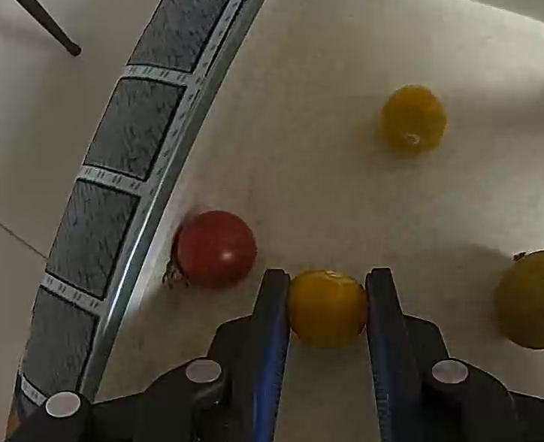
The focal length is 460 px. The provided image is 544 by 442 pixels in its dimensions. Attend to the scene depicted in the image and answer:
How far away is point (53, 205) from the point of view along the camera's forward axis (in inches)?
31.11

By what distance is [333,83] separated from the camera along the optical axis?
149mm

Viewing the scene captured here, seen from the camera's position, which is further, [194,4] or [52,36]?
[52,36]

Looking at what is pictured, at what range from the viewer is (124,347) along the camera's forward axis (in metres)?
0.12

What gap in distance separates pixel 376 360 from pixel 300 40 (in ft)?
0.37

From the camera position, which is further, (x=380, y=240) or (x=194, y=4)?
(x=194, y=4)

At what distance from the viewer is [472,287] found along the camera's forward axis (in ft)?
0.41

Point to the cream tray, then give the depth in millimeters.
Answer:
[473,40], 145 millimeters

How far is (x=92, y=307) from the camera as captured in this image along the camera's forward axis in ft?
0.48

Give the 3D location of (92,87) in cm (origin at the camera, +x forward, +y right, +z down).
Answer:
(83.6, -35.8, -25.0)

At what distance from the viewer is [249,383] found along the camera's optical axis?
83 millimetres

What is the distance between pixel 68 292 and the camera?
0.496 ft

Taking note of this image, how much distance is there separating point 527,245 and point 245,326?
8.7 centimetres

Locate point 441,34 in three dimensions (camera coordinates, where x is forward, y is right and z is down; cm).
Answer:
(14.8, 6.0, -6.6)

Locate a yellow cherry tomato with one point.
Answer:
(326, 308)

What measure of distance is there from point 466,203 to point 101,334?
111mm

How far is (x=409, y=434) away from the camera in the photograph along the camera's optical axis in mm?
69

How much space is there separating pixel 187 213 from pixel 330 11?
91 mm

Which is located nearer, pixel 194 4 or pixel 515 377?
pixel 515 377
